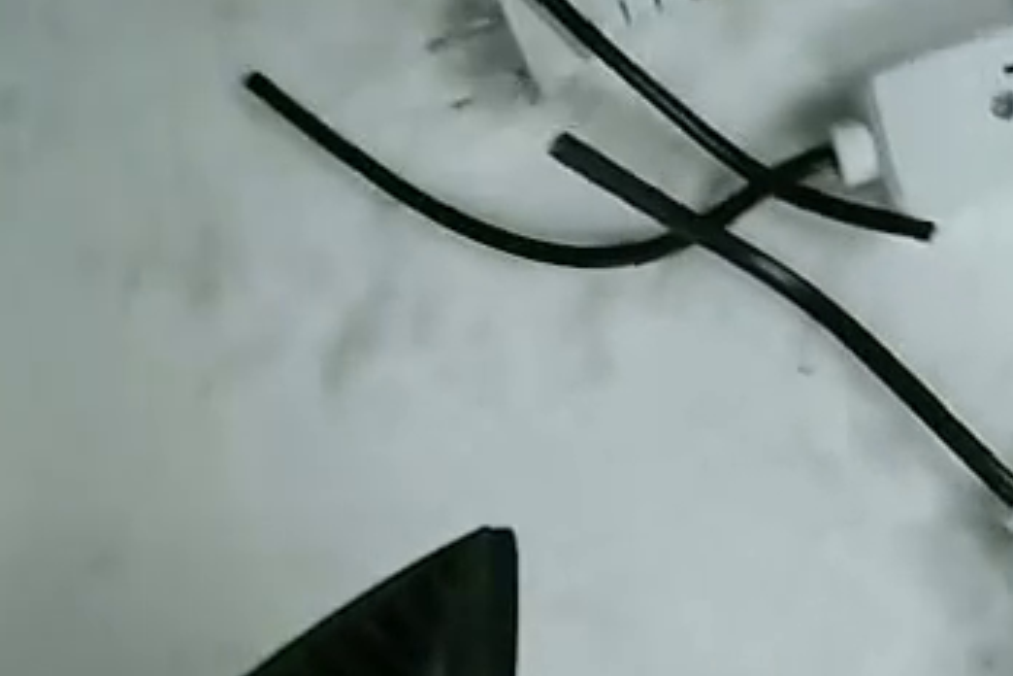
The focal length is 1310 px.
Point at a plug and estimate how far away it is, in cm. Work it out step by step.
Location: (967, 123)
Edge pixels: (960, 46), (1009, 187)
Apparent span = √((1009 - 960)² + (187 - 46)²) = 149 px
Actual span ≈ 2.8 cm
Depth = focal length × actual span / apparent span = 1310 × 2.8 / 149 = 24.6 cm
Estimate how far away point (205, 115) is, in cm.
26.7
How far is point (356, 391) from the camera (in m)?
0.27
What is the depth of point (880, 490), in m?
0.27
